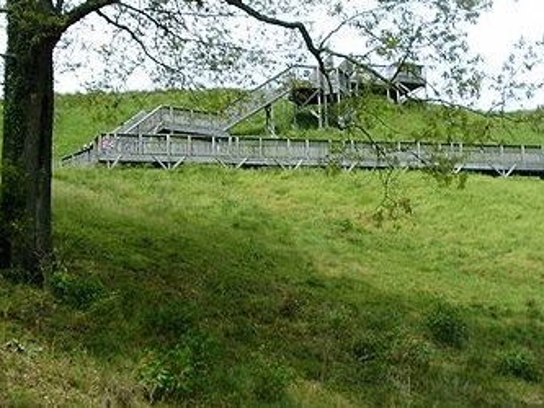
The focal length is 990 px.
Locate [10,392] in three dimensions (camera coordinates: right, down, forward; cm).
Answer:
(-282, 203, 1074)

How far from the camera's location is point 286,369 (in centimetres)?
1359

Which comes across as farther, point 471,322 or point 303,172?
point 303,172

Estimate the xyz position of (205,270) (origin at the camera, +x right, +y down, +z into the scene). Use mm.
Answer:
(-1349, 1334, 20044)

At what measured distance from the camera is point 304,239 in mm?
26759

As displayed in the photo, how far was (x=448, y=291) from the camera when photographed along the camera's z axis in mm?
23057

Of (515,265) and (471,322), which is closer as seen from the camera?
(471,322)

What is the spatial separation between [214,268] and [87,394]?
362 inches

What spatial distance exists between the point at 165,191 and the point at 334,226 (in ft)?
19.1

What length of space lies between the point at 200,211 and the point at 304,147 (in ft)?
38.3

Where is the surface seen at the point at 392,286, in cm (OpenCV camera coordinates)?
(273, 186, 2237)

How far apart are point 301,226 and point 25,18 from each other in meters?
15.4

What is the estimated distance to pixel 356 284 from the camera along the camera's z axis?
21.8 metres

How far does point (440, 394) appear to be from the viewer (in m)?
14.3

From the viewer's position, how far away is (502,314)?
21128 millimetres

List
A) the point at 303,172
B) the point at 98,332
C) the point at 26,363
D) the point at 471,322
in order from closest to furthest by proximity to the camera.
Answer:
the point at 26,363
the point at 98,332
the point at 471,322
the point at 303,172

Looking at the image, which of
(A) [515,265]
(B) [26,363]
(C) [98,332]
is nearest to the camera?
(B) [26,363]

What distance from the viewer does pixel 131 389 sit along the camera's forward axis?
11.7 metres

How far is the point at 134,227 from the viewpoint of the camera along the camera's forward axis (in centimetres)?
2314

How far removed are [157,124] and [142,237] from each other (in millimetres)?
21375

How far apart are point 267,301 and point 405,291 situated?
15.6 ft

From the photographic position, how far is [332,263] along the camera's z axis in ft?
78.9
